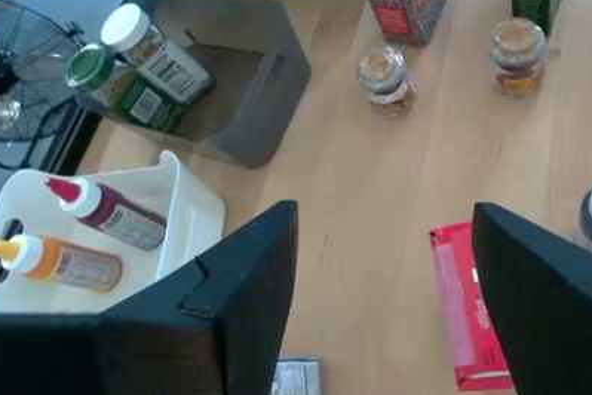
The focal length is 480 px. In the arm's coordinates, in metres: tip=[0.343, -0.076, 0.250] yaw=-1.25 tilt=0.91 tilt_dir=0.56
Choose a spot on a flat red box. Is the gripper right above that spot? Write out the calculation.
Flat red box: pixel (463, 311)
Spot straight below the gripper: (448, 320)
Error right in the image ≈ 0.007 m
Error up in the image ≈ 0.003 m
Image right, in the arm's axes = (cos(yaw), sin(yaw)) = (cos(-1.25), sin(-1.25)) = (0.315, -0.949)
Image up, in the arm's axes = (-sin(yaw), cos(yaw)) = (0.949, 0.315)
Move = error right · image right + error up · image up = 0.007 · (0.315, -0.949) + 0.003 · (0.949, 0.315) = (0.005, -0.006) m
Target = tip + move = (0.343, -0.076) + (0.005, -0.006) = (0.348, -0.082) m
Length of the move = √(0.005² + (-0.006)²) = 0.008 m
Lined up (within 0.02 m)? 0.008 < 0.02, so yes
